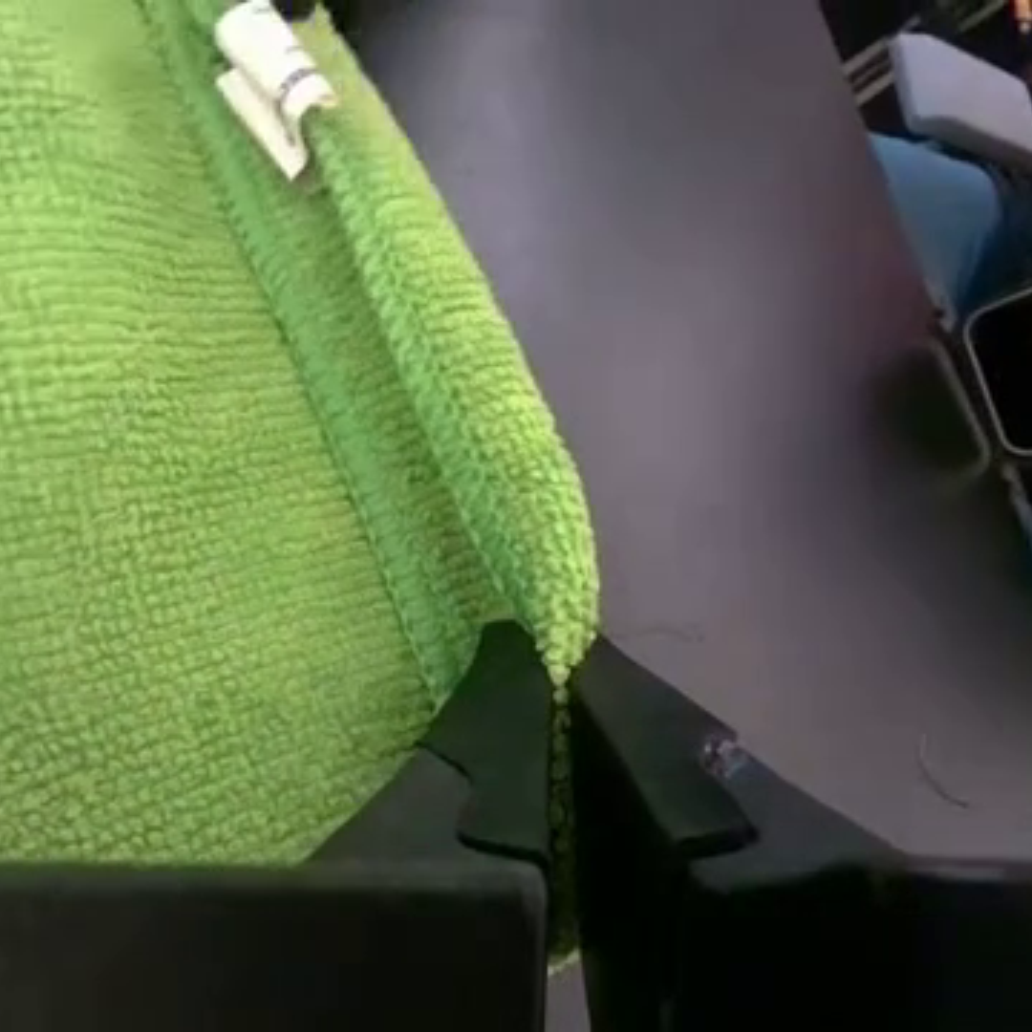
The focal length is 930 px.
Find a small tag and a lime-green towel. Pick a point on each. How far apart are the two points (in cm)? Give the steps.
Small tag: at (270, 87), depth: about 12.1 cm
Lime-green towel: at (61, 488), depth: about 10.2 cm
Offset in the image plane: about 5.7 cm
Depth offset = 12.1 - 10.2 = 1.9 cm
Distance = sqrt(offset in the image plane^2 + depth offset^2) = sqrt(5.7^2 + 1.9^2) = 6.0 cm
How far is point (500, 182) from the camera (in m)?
0.160
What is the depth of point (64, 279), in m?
0.108
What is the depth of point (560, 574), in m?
0.103
